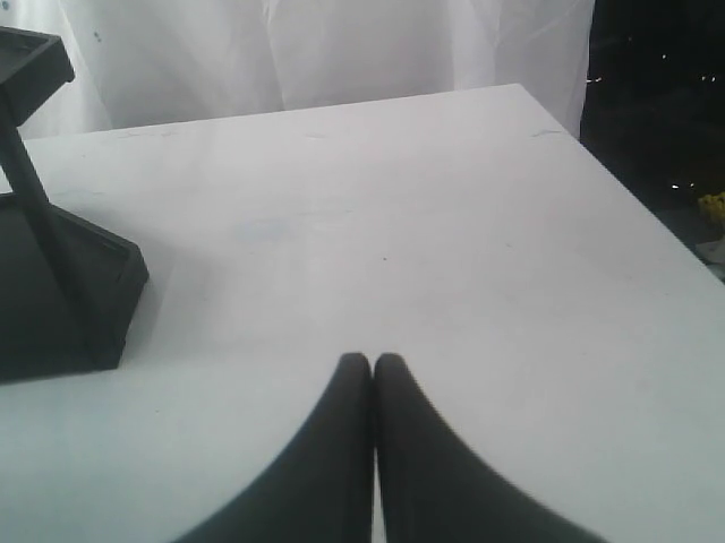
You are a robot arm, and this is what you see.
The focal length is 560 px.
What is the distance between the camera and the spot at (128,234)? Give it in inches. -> 18.0
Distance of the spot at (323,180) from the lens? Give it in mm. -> 528
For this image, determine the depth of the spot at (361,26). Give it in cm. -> 69.8
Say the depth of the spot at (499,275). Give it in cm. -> 40.3
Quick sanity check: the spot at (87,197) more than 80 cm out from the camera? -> No
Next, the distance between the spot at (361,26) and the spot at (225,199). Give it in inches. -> 12.9
